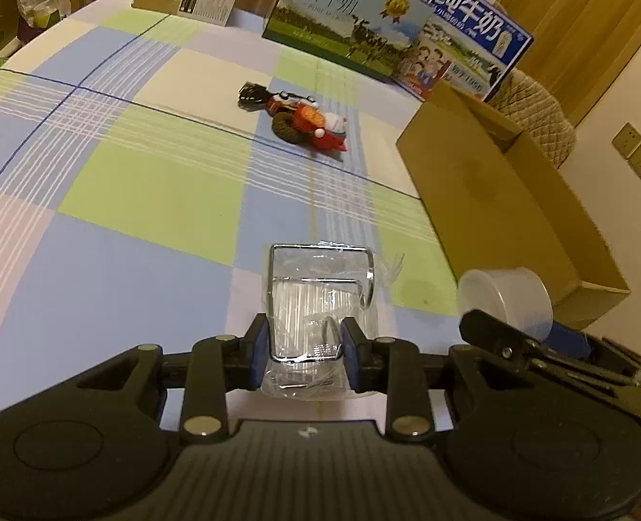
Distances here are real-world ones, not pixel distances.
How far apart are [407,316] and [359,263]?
6.41 inches

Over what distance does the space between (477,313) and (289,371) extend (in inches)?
4.39

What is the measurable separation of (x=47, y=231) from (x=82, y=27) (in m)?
0.376

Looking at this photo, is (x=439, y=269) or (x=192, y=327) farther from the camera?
(x=439, y=269)

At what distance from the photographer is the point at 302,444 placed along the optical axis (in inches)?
2.29

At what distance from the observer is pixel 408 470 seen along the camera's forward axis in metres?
0.051

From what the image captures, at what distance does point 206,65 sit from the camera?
16.27 inches

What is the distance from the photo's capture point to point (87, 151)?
0.832ft

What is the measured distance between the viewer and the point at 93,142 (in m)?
0.262

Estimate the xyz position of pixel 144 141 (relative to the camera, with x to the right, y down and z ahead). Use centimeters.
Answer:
(-16.5, -11.0, 29.2)

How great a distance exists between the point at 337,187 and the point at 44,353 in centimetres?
31.7

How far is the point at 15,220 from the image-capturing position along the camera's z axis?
0.188m

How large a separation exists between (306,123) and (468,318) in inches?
10.79

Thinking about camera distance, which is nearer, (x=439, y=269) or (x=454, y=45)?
(x=439, y=269)

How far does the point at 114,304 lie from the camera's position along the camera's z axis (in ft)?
0.658

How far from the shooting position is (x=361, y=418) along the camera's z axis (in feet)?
0.757

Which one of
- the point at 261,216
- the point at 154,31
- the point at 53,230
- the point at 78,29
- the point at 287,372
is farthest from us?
the point at 154,31

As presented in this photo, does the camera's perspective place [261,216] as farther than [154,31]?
No

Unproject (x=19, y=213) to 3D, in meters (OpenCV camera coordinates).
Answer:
(-0.223, -0.031, 0.193)

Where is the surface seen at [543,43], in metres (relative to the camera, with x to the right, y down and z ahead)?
(0.573, -0.531, 0.641)

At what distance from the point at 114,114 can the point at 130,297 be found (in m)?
0.207

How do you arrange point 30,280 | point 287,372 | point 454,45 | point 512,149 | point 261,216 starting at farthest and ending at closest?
point 454,45, point 512,149, point 261,216, point 30,280, point 287,372

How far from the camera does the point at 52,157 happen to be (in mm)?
231
